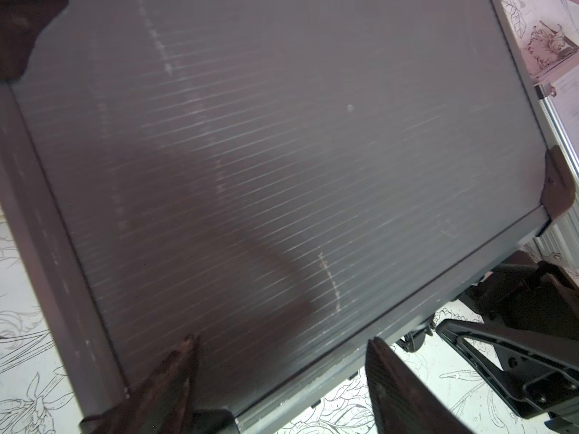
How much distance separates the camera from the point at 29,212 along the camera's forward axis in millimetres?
87

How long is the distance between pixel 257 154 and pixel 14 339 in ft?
0.657

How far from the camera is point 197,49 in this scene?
0.109m

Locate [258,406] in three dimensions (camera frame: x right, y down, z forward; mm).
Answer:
(-13, 76, 105)

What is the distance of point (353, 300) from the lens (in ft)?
0.402

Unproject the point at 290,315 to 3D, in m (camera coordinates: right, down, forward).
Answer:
(0.000, 0.042, 0.113)

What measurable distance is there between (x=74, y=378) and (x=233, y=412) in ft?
0.198

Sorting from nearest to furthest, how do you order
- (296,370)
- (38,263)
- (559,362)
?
1. (38,263)
2. (296,370)
3. (559,362)

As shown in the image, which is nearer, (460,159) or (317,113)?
(317,113)

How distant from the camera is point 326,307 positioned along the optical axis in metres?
0.118

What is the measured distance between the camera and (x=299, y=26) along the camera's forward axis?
0.125m

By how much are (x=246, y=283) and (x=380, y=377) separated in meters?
0.061

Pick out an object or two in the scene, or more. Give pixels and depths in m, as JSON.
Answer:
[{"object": "ribbed lid", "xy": [287, 168], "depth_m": 0.118}]

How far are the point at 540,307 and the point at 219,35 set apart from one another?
0.924 ft

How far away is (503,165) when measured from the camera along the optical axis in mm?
163

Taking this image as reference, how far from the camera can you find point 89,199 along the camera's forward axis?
0.304ft

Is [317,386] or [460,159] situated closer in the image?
[317,386]

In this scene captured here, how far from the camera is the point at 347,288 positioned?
0.122 meters
